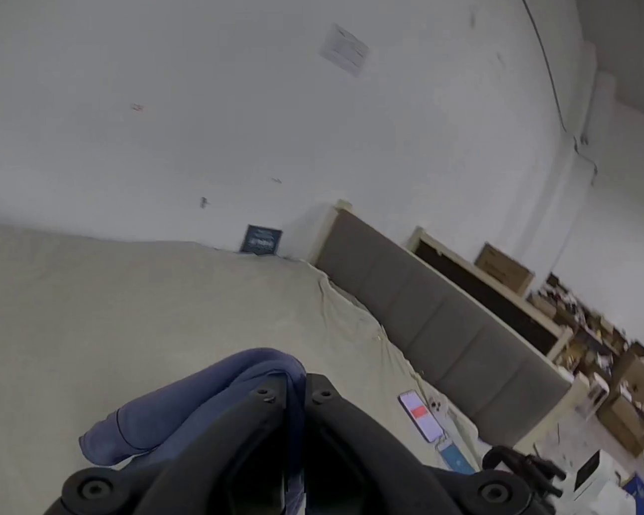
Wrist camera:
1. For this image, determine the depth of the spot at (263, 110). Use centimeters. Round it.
95 cm.
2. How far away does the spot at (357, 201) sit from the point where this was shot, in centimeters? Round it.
145 cm.
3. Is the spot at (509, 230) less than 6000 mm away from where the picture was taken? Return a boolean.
True
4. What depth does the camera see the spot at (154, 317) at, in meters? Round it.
0.62 m.
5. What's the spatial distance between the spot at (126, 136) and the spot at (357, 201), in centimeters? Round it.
111 cm.
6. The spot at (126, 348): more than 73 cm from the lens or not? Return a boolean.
False
